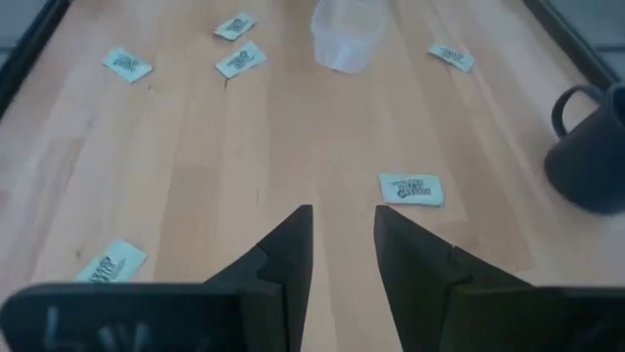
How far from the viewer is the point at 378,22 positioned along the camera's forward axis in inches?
15.24

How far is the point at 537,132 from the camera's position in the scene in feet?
1.216

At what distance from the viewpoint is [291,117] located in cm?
35.6

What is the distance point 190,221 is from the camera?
0.280 metres

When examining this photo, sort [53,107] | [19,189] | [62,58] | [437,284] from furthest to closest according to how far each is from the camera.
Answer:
1. [62,58]
2. [53,107]
3. [19,189]
4. [437,284]

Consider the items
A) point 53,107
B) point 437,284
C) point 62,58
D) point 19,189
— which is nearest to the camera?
point 437,284

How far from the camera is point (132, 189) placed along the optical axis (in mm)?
294

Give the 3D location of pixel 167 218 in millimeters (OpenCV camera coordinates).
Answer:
(-128, 37, 280)

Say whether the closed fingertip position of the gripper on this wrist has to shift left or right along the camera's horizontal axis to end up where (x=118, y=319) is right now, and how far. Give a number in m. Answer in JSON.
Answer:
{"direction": "left", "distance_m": 0.032}

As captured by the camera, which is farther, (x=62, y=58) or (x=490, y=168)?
(x=62, y=58)

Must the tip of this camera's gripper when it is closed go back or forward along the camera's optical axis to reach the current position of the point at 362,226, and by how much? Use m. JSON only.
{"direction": "forward", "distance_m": 0.180}

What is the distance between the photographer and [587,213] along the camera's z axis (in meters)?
0.314

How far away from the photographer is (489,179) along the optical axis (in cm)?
32.9

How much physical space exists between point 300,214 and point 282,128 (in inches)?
10.16

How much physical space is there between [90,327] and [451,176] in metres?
0.337

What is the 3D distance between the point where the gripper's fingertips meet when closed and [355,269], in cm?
17.1

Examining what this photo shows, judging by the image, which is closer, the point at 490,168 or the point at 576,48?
the point at 490,168

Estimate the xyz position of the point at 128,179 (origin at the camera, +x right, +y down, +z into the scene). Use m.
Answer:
(-0.174, 0.003, 0.299)

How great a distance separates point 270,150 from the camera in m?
0.329

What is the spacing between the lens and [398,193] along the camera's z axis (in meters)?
0.312

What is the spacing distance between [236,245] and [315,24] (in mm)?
261

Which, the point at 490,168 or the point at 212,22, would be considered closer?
the point at 490,168

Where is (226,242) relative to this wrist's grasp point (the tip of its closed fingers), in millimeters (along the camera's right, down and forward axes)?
(-84, 39, 162)

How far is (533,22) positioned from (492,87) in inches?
8.09

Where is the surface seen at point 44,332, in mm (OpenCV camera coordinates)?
(-31, 18, 36)

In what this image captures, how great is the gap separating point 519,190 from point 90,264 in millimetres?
402

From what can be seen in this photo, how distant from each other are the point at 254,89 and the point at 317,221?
0.602ft
